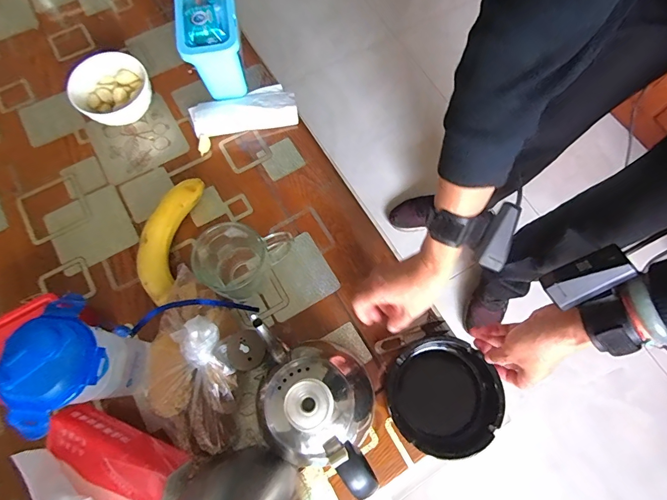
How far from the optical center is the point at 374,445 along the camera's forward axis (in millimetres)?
481

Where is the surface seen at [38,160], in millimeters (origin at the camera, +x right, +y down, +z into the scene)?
(-462, -140, 610)

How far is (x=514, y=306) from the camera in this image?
95.3 centimetres

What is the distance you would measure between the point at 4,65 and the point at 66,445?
66.4 cm

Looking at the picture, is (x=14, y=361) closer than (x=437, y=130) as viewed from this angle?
Yes

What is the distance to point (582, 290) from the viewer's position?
0.343m

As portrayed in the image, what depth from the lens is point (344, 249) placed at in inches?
22.28

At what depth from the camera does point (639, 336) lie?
1.092 ft

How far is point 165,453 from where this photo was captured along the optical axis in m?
0.413

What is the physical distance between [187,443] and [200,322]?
139 millimetres

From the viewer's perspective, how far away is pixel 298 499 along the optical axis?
435mm

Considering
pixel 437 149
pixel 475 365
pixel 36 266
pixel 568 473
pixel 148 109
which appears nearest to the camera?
pixel 475 365

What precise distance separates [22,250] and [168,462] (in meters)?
0.401

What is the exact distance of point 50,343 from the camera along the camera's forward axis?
1.082 ft

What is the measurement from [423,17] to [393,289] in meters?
1.198

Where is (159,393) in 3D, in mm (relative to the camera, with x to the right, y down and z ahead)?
(-196, 162, 439)

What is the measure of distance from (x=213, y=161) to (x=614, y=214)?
64.1 centimetres

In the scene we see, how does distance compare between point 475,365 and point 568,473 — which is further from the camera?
point 568,473

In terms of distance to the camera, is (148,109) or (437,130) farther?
(437,130)

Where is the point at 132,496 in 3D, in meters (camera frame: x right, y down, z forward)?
(-0.202, 0.249, 0.391)

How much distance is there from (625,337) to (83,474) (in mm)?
545

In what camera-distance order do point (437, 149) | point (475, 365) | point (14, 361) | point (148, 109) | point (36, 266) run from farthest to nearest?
1. point (437, 149)
2. point (148, 109)
3. point (36, 266)
4. point (475, 365)
5. point (14, 361)

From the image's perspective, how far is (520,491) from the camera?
2.895 ft
